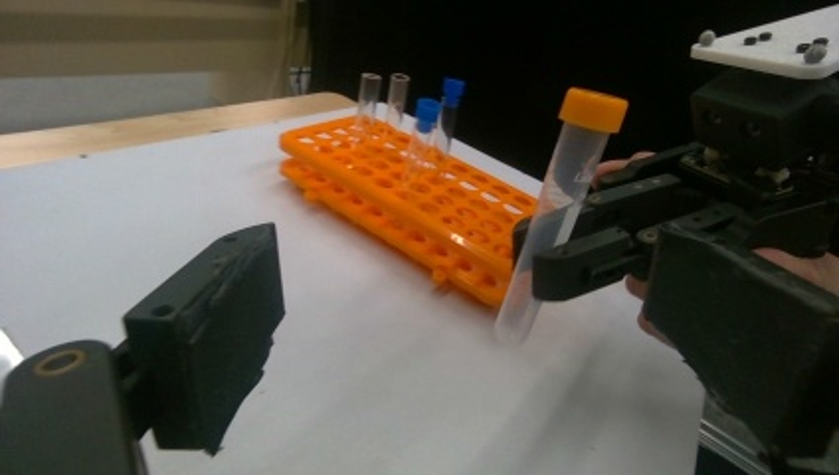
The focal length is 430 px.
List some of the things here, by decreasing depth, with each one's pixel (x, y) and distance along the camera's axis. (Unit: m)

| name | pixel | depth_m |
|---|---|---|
| clear glass test tube | [398, 86] | 0.369 |
| clear glass test tube | [369, 95] | 0.355 |
| orange test tube rack | [458, 222] | 0.329 |
| blue-capped tube | [420, 153] | 0.315 |
| clear glass test tube | [588, 117] | 0.145 |

